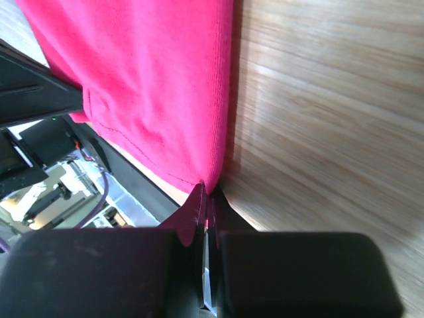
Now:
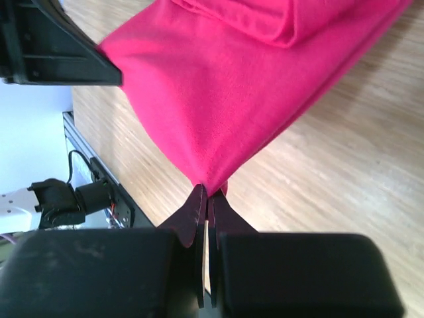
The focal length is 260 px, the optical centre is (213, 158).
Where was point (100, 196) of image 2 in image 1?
[55, 135]
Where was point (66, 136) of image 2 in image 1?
hidden
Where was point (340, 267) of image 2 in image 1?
on the gripper
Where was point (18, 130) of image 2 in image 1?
out of view
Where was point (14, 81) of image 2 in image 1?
out of view
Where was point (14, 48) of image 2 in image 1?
out of view
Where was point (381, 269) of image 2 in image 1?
on the gripper
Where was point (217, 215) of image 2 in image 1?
on the gripper
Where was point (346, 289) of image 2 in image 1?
on the gripper
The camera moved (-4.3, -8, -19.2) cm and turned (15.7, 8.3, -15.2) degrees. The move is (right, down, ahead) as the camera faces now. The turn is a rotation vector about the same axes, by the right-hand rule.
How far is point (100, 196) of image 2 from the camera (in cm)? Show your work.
Same point in image 1: (55, 135)
Lens distortion: small
Without the rotation = (55, 135) rotated by (-15.7, -8.3, 15.2) degrees = (4, 157)
Parallax in x = 4 - 100 = -96 px
Pixels from centre = 4 - 213 = -209 px
Depth = (focal length × move right - pixels from centre × move ahead) / parallax = (260 × (-4.3) - (-209) × (-19.2)) / (-96) = (-1118 - 4012.8) / (-96) = -5130.8 / (-96) = 53.4 cm
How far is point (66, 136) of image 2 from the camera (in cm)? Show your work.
Same point in image 1: hidden, so can't triangulate
Depth by eye ≈ 75.5 cm
